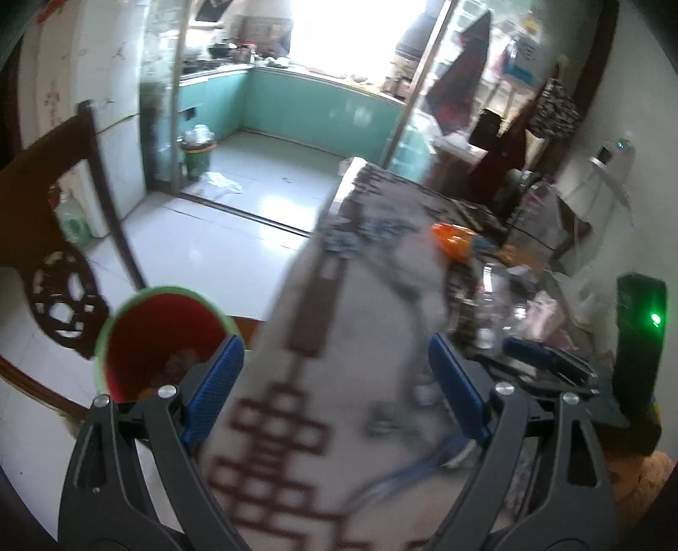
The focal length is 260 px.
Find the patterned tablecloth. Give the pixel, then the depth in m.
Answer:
(339, 339), 0.312 m

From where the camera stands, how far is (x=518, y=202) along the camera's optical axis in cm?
101.5

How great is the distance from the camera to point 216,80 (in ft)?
4.99

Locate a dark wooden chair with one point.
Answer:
[64,263]

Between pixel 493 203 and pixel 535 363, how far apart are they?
122.9 centimetres

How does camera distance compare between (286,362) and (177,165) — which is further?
(177,165)

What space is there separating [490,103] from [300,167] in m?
1.66

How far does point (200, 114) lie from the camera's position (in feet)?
5.21

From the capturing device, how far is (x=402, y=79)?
213.7cm

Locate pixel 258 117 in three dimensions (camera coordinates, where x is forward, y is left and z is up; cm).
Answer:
(234.3, 83.3, 156.3)

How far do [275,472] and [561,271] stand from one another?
103.4cm

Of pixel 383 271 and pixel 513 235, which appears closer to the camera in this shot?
pixel 383 271

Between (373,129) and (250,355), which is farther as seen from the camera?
(373,129)

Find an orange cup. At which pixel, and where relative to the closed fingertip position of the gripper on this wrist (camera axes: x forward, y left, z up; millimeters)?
(454, 242), offset (360, -236, 83)

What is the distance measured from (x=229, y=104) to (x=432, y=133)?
1935 millimetres

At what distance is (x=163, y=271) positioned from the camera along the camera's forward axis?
1.09 m

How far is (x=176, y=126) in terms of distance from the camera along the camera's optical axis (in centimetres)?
115.8

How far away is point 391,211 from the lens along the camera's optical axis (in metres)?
0.56

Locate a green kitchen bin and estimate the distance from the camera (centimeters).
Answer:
[197, 155], 150.5 centimeters

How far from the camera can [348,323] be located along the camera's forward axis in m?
0.33

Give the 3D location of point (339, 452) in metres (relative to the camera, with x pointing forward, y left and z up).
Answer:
(0.217, -0.002, -0.191)
